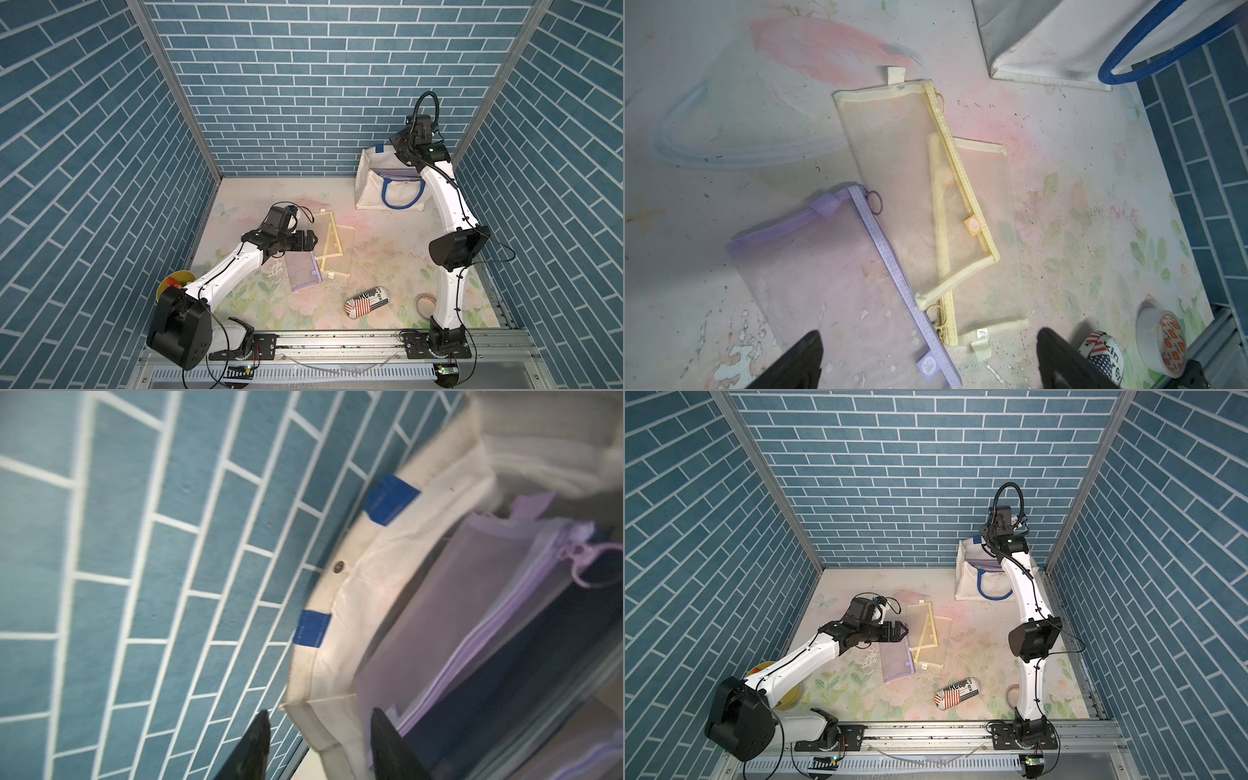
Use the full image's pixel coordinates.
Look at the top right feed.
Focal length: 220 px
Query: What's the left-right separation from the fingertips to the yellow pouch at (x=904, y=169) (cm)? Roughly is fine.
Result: left: 3
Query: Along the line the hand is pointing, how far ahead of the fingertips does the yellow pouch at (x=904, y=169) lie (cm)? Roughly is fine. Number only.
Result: 18
